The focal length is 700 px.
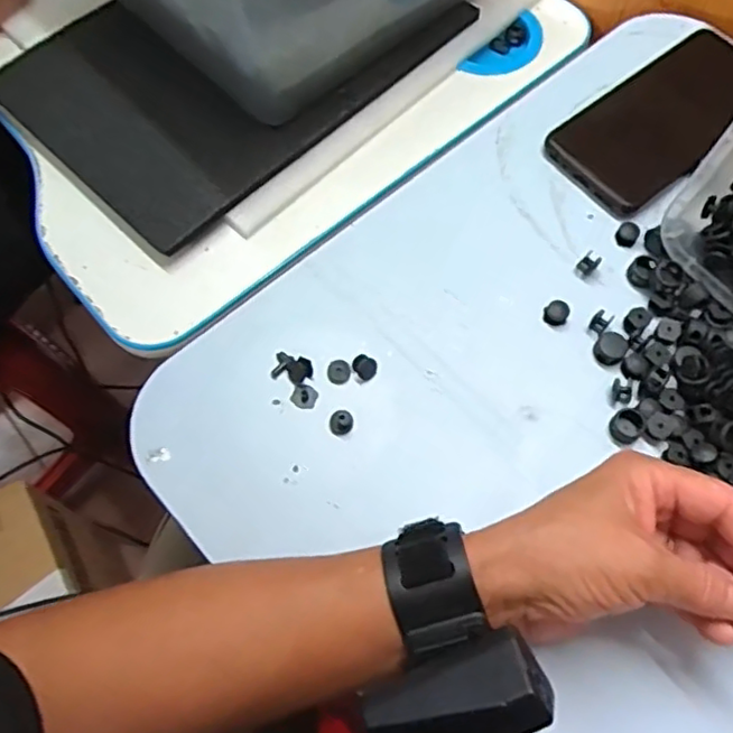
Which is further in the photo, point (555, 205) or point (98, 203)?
point (98, 203)

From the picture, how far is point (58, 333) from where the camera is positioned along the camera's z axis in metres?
0.80

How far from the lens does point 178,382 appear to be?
0.38 meters

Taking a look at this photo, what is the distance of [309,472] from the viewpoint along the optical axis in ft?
1.22

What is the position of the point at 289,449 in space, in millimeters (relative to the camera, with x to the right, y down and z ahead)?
(-41, 45, 373)

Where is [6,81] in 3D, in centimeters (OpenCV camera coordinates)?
(-28.0, -22.2, 54.2)

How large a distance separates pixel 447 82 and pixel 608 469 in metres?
0.39

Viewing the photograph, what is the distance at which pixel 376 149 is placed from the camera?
554 millimetres

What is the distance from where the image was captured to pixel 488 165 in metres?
0.46

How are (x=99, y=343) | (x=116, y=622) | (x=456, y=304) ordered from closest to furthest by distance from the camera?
(x=116, y=622)
(x=456, y=304)
(x=99, y=343)

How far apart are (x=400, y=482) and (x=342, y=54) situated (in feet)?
1.18

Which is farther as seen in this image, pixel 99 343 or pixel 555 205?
pixel 99 343

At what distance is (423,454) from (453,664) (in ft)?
0.43

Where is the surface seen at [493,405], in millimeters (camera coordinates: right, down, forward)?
(71, 22, 389)

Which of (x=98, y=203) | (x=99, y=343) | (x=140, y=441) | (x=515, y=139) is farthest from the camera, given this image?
(x=99, y=343)

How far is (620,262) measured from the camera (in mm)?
423

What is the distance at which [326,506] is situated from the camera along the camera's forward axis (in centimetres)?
36.3

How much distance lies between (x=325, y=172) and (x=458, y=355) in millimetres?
219

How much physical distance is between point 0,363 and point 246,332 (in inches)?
20.09

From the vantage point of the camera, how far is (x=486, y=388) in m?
0.39

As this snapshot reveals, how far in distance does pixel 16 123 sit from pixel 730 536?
56.9 cm

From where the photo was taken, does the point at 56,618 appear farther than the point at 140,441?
No

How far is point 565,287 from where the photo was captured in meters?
0.42
